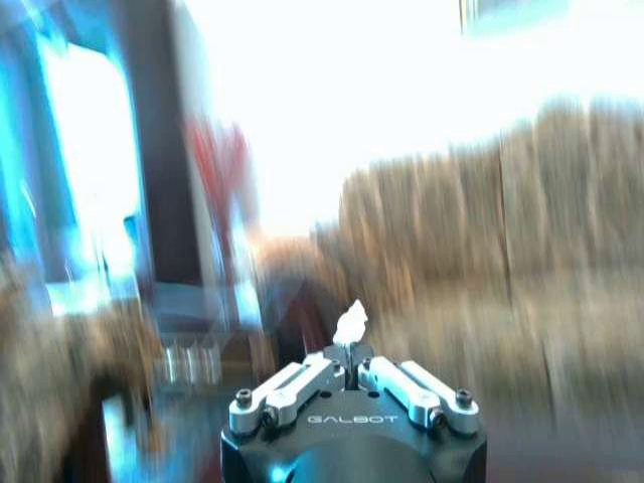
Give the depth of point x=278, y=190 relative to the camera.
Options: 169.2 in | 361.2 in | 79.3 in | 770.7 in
79.3 in
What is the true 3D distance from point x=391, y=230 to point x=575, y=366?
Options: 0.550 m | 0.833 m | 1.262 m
0.833 m
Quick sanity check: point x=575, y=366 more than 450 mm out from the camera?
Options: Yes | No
Yes
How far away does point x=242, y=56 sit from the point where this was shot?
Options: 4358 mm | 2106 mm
2106 mm
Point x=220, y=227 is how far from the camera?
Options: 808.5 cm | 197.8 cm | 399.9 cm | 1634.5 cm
197.8 cm
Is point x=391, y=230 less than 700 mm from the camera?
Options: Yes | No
No
